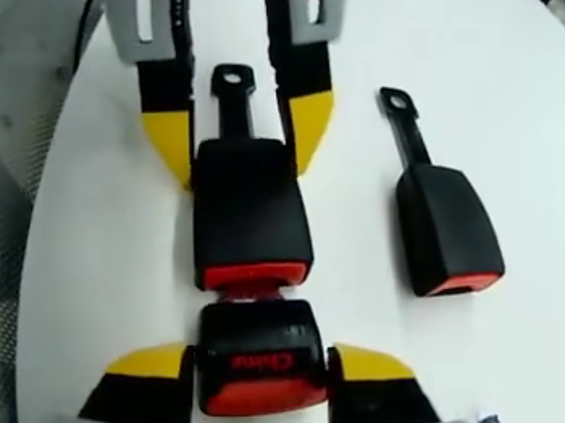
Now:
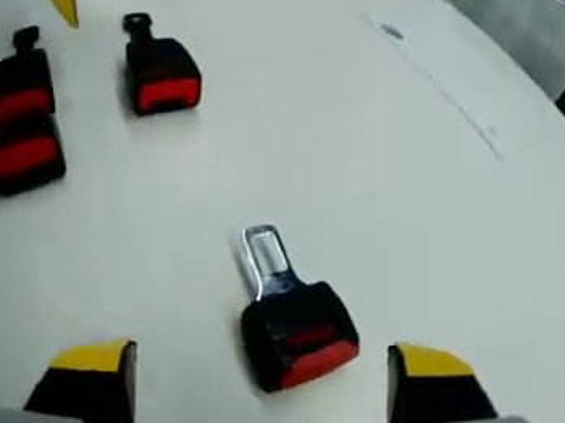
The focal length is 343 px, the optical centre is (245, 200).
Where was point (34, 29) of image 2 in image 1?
[248, 70]
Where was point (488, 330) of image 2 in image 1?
out of view
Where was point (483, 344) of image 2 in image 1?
out of view
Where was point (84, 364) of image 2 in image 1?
on the gripper
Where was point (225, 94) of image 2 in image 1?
hidden
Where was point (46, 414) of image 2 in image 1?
on the gripper
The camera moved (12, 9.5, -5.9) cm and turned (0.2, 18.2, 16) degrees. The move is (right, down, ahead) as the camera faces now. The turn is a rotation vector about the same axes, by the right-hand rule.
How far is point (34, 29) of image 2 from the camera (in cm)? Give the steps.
In image 1: (248, 70)
Lens distortion: too large to triangulate
Estimated depth ≈ 26.1 cm
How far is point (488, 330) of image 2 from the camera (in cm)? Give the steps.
In image 1: out of view, so can't triangulate
Estimated depth ≈ 20.2 cm
